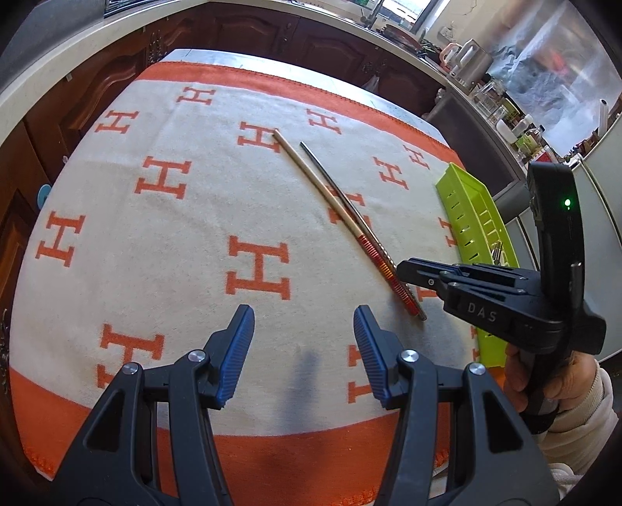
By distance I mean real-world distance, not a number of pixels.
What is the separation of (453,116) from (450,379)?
3.691 ft

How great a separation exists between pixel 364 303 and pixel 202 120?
247 millimetres

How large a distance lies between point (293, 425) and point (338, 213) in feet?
0.596

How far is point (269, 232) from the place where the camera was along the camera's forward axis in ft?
0.612

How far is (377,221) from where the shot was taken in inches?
9.36

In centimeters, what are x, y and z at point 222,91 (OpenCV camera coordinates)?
(-10.9, -20.4, 25.9)

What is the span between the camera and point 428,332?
7.72 inches

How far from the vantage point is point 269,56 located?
2.346 feet

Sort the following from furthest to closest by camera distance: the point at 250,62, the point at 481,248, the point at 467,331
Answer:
the point at 250,62 > the point at 481,248 > the point at 467,331

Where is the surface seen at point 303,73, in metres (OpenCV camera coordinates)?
(-0.003, -0.330, 0.379)

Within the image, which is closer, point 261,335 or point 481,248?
point 261,335

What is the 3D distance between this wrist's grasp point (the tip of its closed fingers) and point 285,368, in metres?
0.050

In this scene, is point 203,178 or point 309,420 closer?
point 309,420

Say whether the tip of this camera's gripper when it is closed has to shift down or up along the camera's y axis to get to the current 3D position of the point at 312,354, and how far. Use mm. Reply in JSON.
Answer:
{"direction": "down", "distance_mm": 42}

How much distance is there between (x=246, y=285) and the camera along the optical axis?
160 millimetres

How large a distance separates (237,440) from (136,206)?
0.600 feet

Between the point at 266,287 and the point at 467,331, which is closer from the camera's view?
the point at 266,287

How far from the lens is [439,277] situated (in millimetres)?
151

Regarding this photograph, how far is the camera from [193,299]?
0.142 metres

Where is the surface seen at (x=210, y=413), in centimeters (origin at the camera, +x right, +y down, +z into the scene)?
(-5.8, 10.3, 11.1)

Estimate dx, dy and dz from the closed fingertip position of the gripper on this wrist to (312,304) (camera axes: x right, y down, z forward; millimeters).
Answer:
(6, 9, 40)

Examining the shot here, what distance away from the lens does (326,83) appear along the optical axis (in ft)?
1.272

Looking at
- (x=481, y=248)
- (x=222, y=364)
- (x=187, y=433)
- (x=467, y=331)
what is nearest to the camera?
(x=187, y=433)

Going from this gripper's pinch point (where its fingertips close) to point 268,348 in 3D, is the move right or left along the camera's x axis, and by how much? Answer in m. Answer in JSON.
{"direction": "left", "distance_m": 0.023}

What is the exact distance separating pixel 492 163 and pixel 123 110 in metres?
1.014

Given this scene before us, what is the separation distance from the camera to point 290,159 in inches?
9.27

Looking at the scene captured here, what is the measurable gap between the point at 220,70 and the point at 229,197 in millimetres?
265
